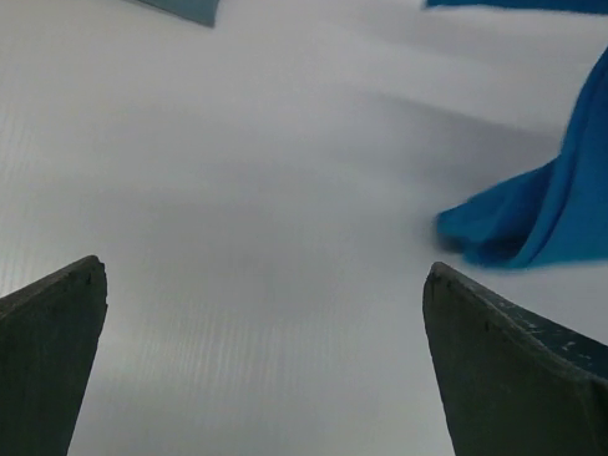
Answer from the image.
Based on this photo, what's the distance between pixel [4, 437] and pixel [39, 118]?
A) 0.25 metres
B) 0.13 metres
A
Does pixel [207, 248] sit beyond the 0.18 metres mark from the camera?
A) No
B) Yes
B
Would pixel [297, 262] be farther from the viewpoint than pixel [475, 180]?
A) No
B) Yes
A
between pixel [4, 437] and pixel [190, 302] which is further from camera
A) pixel [4, 437]
B) pixel [190, 302]
B
how far away is pixel [56, 254] from pixel [190, 302]
A) 0.08 metres
B) 0.05 metres
C) 0.03 metres
A
Estimate the camera's range to pixel [56, 254].
A) 0.54 metres
B) 0.29 metres
C) 0.16 metres
D) 0.08 metres
B
What's the distance to pixel [39, 118] from the camera position?
A) 0.30 metres
B) 0.45 metres
A
